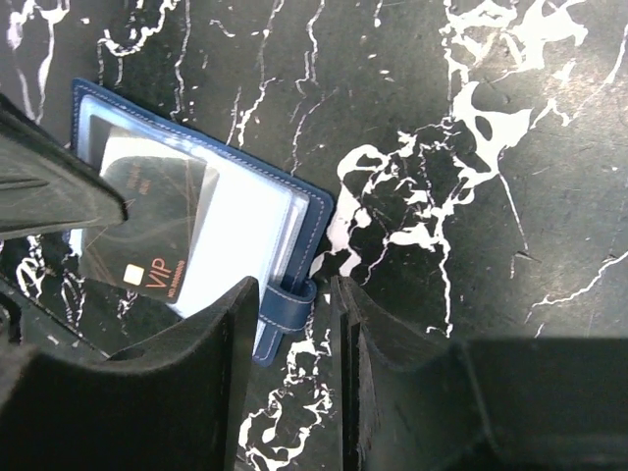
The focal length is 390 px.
Give a pixel on the black credit card, and its distance along the optical axis in cm.
(147, 235), 19.9 cm
i need the depth for the spot at pixel (246, 134)
In cm, please. Just the number.
17.9
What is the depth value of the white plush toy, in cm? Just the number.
not in view
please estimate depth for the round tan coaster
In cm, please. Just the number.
not in view
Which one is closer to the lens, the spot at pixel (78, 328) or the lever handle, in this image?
not in the image
Looking at this photo, what's the depth of the spot at pixel (33, 312), in cm? Just the number.
30.2
